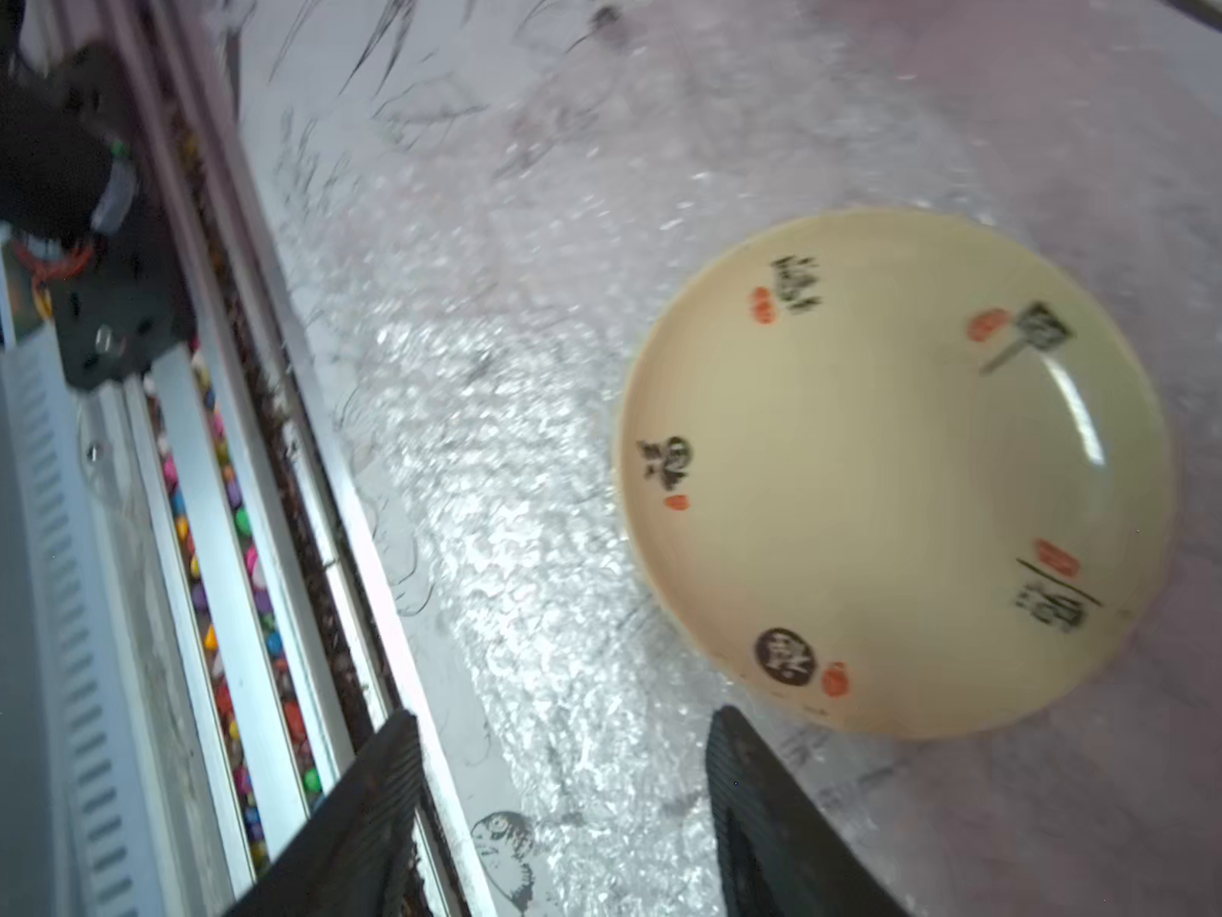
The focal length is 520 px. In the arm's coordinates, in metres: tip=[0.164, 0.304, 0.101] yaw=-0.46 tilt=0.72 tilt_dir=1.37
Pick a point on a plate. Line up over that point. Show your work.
Plate: at (893, 451)
Where the gripper would land: (623, 664)
Gap right in the image ≈ 0.094 m
Gap up in the image ≈ 0.068 m
Image right, in the arm's axes = (cos(yaw), sin(yaw)) = (cos(-0.46), sin(-0.46)) = (0.896, -0.444)
Image up, in the arm's axes = (-sin(yaw), cos(yaw)) = (0.444, 0.896)
Move = gap right × image right + gap up × image up = 0.094 × (0.896, -0.444) + 0.068 × (0.444, 0.896) = (0.114, 0.019) m
Goal = tip + move = (0.164, 0.304) + (0.114, 0.019) = (0.278, 0.323) m
Distance to move = √(0.114² + 0.019²) = 0.116 m
Lined up before moving (within 0.02 m)? 0.116 ≥ 0.02, so no
